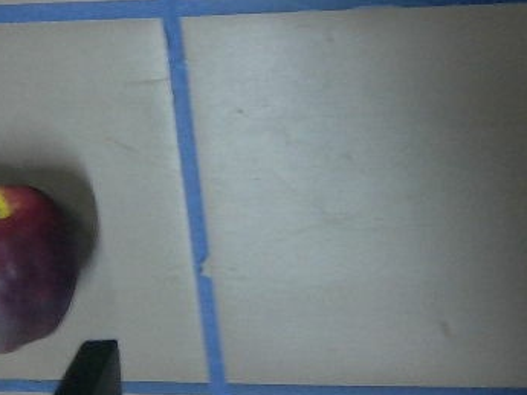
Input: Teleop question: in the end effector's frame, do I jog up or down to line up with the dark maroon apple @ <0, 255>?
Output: Down.
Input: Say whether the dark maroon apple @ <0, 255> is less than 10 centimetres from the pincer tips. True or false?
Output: False.
